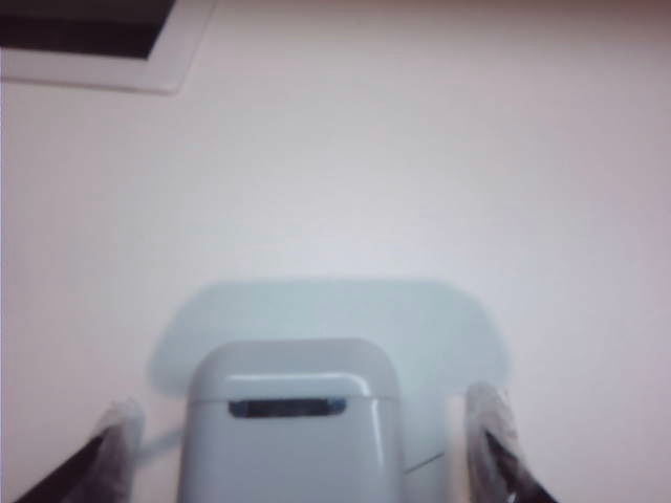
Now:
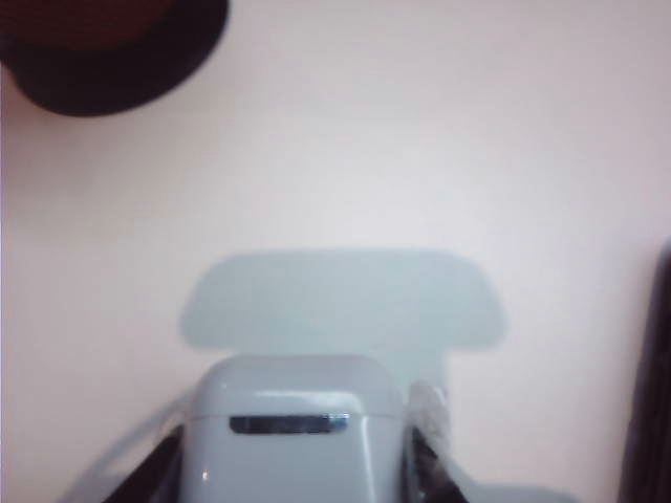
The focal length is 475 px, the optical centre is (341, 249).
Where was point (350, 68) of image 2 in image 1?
out of view
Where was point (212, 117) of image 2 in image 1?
out of view
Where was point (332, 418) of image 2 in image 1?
moved
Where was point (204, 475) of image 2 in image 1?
moved
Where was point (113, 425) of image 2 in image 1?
out of view
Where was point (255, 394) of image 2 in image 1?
moved
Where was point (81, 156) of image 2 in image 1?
out of view
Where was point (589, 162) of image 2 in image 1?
out of view
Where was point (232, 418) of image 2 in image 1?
moved
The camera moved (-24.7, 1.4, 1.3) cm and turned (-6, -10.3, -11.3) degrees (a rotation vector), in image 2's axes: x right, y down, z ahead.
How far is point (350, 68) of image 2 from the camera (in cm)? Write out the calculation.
In image 1: out of view, so can't triangulate
Estimated depth ≈ 16.3 cm
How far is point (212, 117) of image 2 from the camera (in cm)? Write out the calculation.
In image 1: out of view, so can't triangulate
Estimated depth ≈ 16.1 cm
